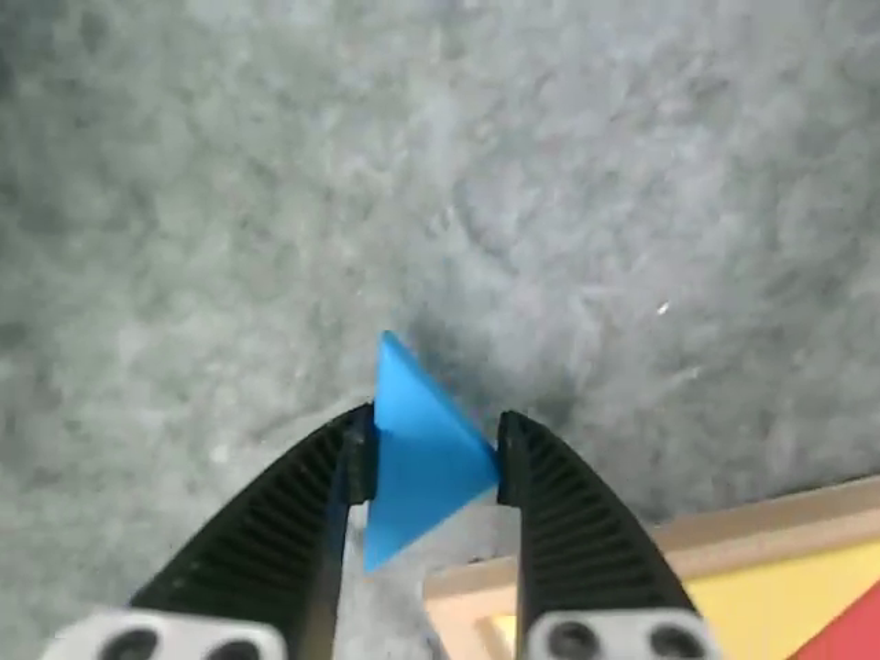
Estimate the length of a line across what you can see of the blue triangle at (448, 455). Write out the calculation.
True size: about 2.2 cm
Edges: (378, 451), (496, 459)
Apparent size = sqrt((496 - 378)^2 + (459 - 451)^2) = 118 px
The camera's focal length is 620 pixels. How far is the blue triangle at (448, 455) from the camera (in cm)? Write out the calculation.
Depth = focal length * true size / apparent size = 620 * 2.2 / 118 = 11.6 cm
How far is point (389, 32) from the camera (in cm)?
10.2
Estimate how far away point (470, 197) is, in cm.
11.4
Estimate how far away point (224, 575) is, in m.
0.082
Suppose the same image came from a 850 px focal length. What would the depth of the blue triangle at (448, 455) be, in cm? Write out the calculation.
Depth = focal length * true size / apparent size = 850 * 2.2 / 118 = 15.8 cm
